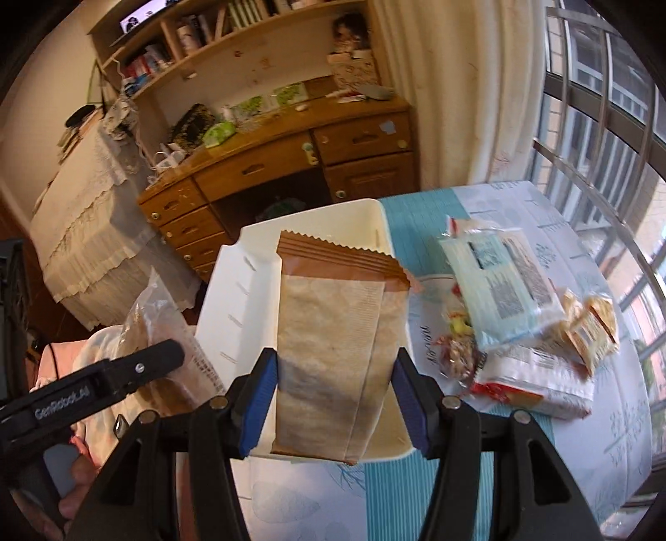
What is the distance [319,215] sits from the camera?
0.364 metres

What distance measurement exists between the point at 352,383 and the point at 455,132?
49.7 centimetres

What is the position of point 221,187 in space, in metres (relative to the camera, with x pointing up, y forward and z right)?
(0.388, 0.867, -0.437)

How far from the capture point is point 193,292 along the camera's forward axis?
4.311 feet

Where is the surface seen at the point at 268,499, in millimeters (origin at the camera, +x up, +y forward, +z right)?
(-252, 217, -78)

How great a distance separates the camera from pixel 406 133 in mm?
735

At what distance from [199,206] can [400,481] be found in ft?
3.613

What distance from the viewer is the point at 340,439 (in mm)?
110

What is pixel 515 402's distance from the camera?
204 mm

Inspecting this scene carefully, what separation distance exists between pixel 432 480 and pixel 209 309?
1.111 ft

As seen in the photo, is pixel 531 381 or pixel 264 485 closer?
pixel 531 381

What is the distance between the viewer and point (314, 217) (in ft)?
1.205

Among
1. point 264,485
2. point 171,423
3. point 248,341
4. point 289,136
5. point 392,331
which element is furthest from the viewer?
point 289,136

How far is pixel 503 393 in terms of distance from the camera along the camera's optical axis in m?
0.209

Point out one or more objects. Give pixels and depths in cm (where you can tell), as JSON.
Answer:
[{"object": "wall beneath bookshelves", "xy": [215, 78]}, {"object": "brown paper snack pouch", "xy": [333, 350], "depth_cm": 10.2}]

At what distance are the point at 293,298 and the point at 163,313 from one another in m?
0.102

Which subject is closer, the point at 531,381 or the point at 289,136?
the point at 531,381

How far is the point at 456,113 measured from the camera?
0.351 metres
